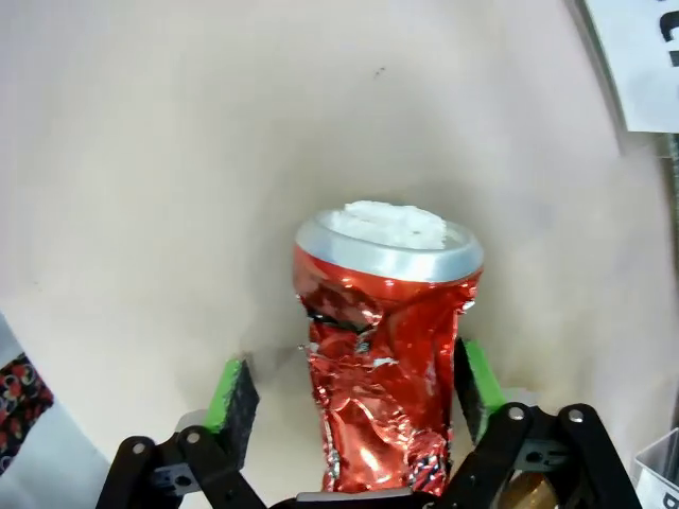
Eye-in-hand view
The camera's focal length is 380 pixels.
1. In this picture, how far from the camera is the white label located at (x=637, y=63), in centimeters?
It's roughly 8.5cm from the lens.
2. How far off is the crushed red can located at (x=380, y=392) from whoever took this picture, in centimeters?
Maybe 10.3cm.
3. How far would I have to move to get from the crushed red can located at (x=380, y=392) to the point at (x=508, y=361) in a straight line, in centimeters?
About 7.2cm, straight-line.
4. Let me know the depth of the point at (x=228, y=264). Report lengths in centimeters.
The depth is 13.7cm.
